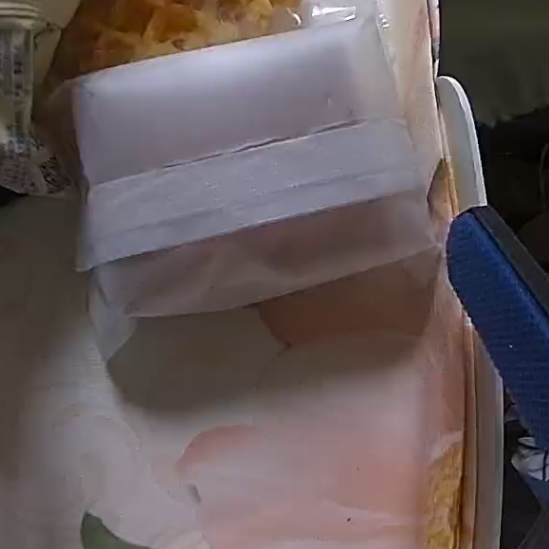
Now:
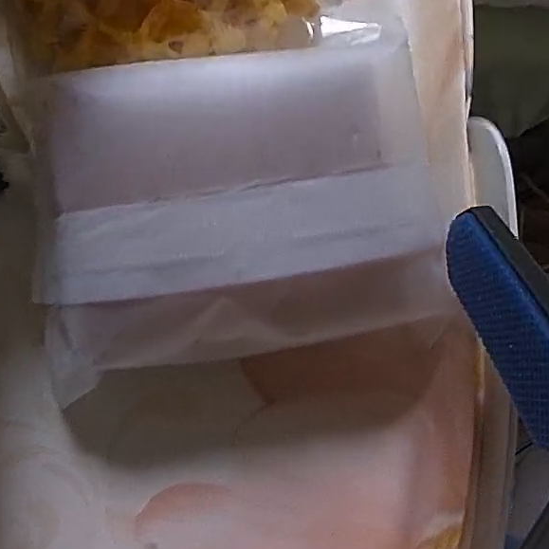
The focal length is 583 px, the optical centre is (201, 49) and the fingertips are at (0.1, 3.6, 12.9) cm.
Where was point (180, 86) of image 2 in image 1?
[180, 73]
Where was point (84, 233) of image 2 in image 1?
[108, 202]
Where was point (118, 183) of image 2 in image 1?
[133, 157]
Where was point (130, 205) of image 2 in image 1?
[144, 174]
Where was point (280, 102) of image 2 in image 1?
[263, 78]
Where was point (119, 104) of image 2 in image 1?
[130, 93]
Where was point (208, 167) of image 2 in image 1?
[207, 137]
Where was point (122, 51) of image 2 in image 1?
[133, 52]
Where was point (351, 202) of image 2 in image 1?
[330, 155]
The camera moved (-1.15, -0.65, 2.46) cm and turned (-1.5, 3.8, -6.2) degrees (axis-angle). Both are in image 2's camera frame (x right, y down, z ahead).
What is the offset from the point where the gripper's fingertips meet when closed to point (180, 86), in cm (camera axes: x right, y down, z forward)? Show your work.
Same point in image 1: (180, 73)
Lens distortion: small
Corrected for the turn = (180, 73) rotated by (1.5, -3.8, 6.2) degrees = (140, 53)
Shift in x = 140 - 180 = -40 px
Pixels from centre = 140 - 201 = -61 px
Depth = (focal length · move right - pixels from centre · move ahead) / shift = (583 · (-1.15) - (-61) · 2.46) / (-40) = (-670.45 - (-150.06)) / (-40) = -520.39 / (-40) = 13.0 cm
Right of the camera = (x - centre x) · depth / focal length = (180 - 201) · 13.0 / 583 = -0.5 cm
Down from the camera = (y - centre y) · depth / focal length = (86 - 49) · 13.0 / 583 = 0.8 cm
From the fingertips = (right, down, depth) - fingertips = (-0.5, 0.8, 13.0) - (0.1, 3.6, 12.9) = (-0.6, -2.8, 0.1) cm
Between the fingers? no
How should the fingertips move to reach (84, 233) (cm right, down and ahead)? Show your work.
Same point in image 1: (108, 202)
Lens distortion: small
Corrected for the turn = (108, 202) rotated by (1.5, -3.8, 6.2) degrees = (53, 175)
Shift in y = 175 - 233 = -58 px
Pixels from centre = 175 - 49 = 126 px
Depth = (focal length · move down - pixels from centre · move ahead) / shift = (583 · (-0.65) - 126 · 2.46) / (-58) = (-378.95 - 309.96) / (-58) = -688.91 / (-58) = 11.9 cm
Right of the camera ≈ -2.5 cm
Down from the camera ≈ 4.0 cm
From the fingertips = (right, down, depth) - fingertips = (-2.5, 4.0, 11.9) - (0.1, 3.6, 12.9) = (-2.6, 0.4, -1.0) cm
Between the fingers? maybe
